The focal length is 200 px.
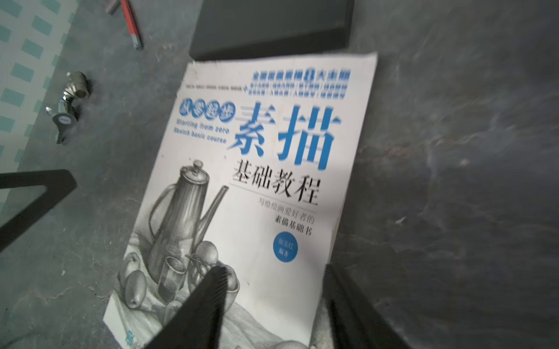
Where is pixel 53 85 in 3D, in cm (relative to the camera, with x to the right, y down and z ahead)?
(-50.8, -17.8, 44.7)

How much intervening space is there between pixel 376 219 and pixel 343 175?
0.033 metres

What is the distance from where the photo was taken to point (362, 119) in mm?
135

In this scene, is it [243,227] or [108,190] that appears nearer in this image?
[243,227]

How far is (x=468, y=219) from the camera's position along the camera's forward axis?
108 mm

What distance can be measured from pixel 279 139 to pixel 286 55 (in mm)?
80

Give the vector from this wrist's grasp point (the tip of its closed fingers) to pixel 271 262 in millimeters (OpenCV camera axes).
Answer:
(-3, 12, 45)

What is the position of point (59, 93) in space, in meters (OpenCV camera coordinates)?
(-0.466, -0.152, 0.420)

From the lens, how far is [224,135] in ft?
0.576

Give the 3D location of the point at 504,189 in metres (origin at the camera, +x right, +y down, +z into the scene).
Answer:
(0.123, 0.010, 0.104)

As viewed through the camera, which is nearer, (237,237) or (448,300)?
(448,300)

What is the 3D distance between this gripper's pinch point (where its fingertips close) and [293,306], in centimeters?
5.4

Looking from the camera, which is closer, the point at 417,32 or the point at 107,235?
the point at 417,32

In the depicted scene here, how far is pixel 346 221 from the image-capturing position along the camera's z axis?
0.132 metres

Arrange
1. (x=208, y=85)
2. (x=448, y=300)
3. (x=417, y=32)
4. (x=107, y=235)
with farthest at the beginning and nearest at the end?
(x=107, y=235)
(x=208, y=85)
(x=417, y=32)
(x=448, y=300)

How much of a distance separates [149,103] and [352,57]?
0.830 feet

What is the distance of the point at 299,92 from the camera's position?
15.3 cm

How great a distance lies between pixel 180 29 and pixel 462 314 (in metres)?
0.376

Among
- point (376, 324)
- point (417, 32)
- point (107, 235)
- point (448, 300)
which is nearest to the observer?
point (376, 324)

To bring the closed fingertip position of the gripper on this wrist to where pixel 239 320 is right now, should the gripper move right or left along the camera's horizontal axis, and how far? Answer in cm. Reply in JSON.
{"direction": "left", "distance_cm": 2.7}

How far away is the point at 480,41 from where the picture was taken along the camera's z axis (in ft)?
0.401

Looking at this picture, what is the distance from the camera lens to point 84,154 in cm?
31.2

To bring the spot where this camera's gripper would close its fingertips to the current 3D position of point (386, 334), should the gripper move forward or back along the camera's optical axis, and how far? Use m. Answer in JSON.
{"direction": "back", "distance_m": 0.033}

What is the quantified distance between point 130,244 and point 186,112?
0.140 metres

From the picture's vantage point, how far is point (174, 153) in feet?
0.652

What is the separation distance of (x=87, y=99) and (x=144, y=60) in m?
0.161

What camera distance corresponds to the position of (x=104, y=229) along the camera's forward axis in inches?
9.75
